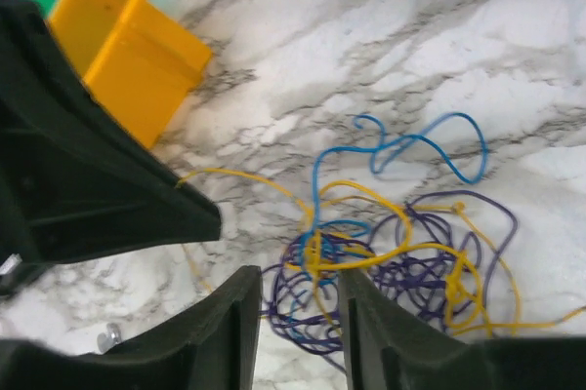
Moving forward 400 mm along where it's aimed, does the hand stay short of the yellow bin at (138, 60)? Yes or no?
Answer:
no
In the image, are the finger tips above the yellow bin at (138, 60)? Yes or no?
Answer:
no
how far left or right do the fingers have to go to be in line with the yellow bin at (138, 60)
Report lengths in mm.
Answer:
left 133 mm
